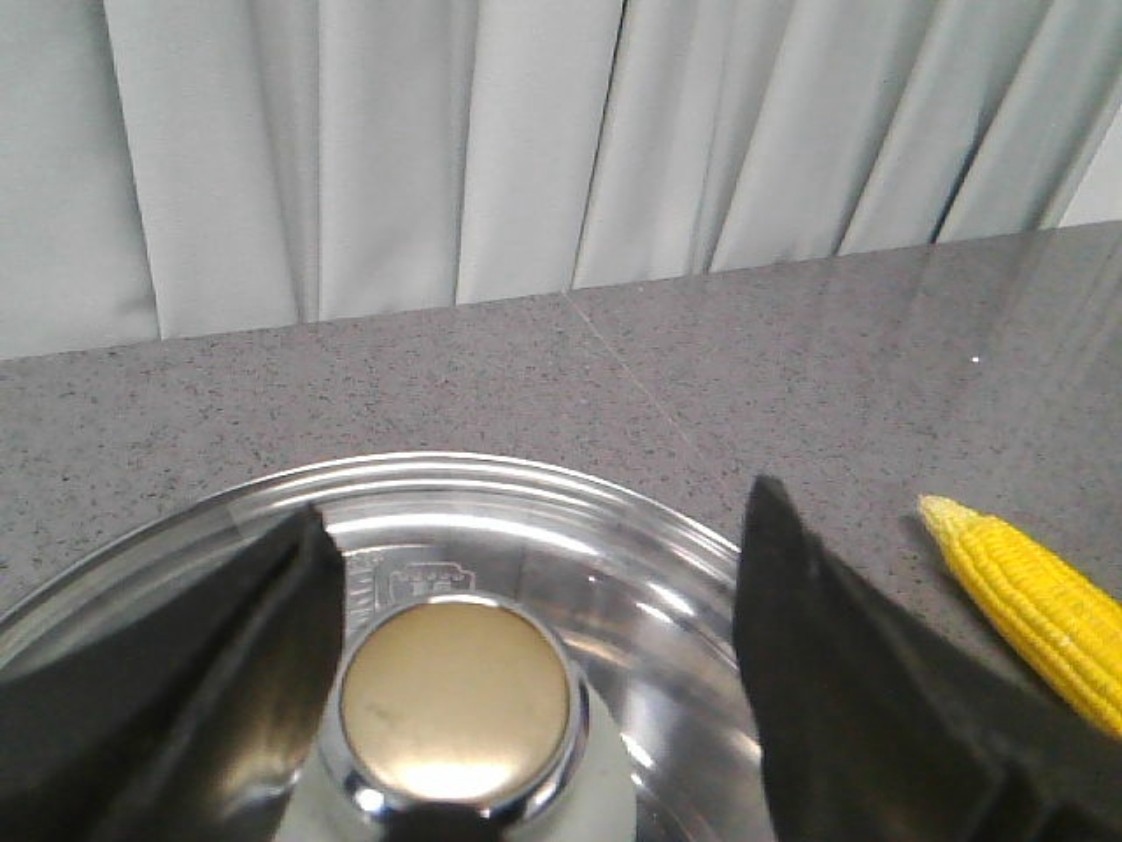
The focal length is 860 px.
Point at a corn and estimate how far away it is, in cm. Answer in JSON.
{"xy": [1038, 600], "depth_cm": 39.6}
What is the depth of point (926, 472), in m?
0.525
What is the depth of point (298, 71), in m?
0.473
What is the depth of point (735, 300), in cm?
67.0
